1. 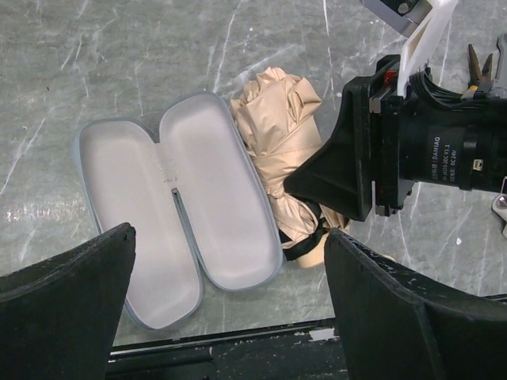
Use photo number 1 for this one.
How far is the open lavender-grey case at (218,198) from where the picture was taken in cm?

34.0

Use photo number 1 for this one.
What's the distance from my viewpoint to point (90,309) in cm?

10.4

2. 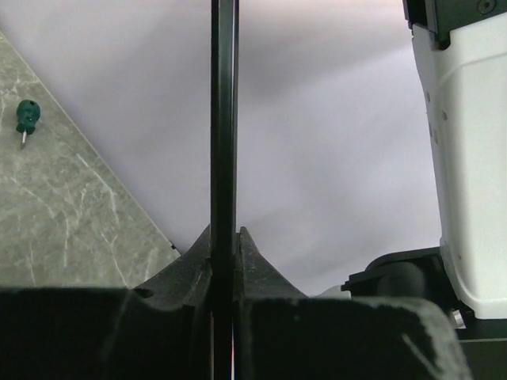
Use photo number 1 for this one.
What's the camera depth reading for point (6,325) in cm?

6.7

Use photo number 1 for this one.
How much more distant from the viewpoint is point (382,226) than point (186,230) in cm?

7.7

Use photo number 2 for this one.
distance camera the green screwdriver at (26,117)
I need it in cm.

52.1

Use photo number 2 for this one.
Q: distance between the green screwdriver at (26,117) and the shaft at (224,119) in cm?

56.2

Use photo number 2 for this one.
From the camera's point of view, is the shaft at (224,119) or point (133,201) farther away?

point (133,201)

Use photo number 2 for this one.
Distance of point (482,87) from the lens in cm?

16.7

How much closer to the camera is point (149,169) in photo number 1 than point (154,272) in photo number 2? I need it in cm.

22.1

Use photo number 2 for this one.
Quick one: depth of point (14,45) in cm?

60.5

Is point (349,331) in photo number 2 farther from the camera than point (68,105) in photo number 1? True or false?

false

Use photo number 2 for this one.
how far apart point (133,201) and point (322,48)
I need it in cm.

39.5

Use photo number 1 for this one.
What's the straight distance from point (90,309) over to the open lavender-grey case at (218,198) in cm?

23.8

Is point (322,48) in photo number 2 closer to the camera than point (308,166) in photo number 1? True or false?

false

